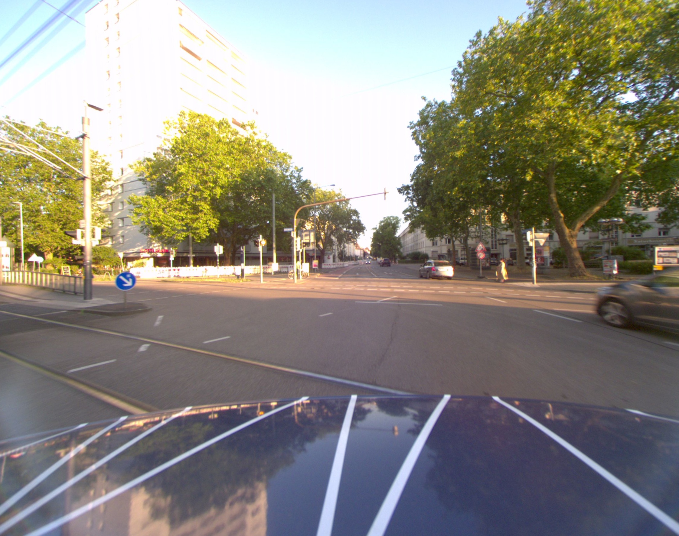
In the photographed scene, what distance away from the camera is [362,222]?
5684 cm

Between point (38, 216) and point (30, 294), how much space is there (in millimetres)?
33971

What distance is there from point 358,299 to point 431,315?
3711mm

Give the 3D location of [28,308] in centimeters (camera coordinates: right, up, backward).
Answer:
(-1162, -152, -1113)

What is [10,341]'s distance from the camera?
6.68m

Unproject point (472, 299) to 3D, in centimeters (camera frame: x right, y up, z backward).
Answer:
(533, -126, -1069)

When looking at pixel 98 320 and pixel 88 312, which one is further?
pixel 88 312

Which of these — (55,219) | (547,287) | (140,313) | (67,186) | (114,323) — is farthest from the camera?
(55,219)

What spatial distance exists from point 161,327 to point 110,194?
53976 mm

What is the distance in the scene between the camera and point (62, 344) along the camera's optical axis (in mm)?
6269

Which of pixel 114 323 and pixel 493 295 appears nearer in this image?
pixel 114 323

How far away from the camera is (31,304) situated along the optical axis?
1232 centimetres

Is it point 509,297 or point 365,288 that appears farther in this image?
point 365,288

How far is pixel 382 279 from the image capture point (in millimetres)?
22105

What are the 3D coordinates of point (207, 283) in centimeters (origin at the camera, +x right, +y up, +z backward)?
(-1023, -120, -2232)

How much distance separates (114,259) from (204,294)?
3314cm

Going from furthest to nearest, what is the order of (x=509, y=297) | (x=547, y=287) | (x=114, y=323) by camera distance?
(x=547, y=287)
(x=509, y=297)
(x=114, y=323)

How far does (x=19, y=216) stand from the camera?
39.1 meters

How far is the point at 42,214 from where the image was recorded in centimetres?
3780

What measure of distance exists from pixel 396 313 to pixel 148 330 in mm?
6556

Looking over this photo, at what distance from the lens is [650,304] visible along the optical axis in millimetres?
4707

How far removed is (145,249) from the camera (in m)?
41.5

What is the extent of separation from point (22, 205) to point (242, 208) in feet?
89.0
